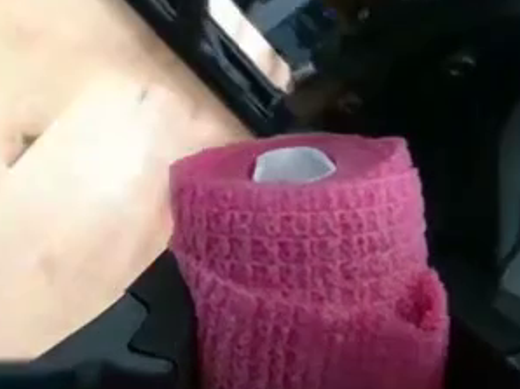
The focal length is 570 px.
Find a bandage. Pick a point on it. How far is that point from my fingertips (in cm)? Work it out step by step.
Where the fingertips would meet: at (290, 246), depth: about 10.9 cm
Bandage: at (309, 283), depth: about 6.9 cm
Forward = object depth - fingertip depth = 6.9 - 10.9 = -4.0 cm
Right of the fingertips: about -0.1 cm
Down from the fingertips: about -0.2 cm
Straight-line distance = sqrt(forward^2 + right^2 + down^2) = sqrt((-4.0)^2 + (-0.1)^2 + (-0.2)^2) = 4.0 cm
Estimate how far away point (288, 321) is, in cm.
6.8
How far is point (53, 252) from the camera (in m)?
0.321
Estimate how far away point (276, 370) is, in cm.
6.9
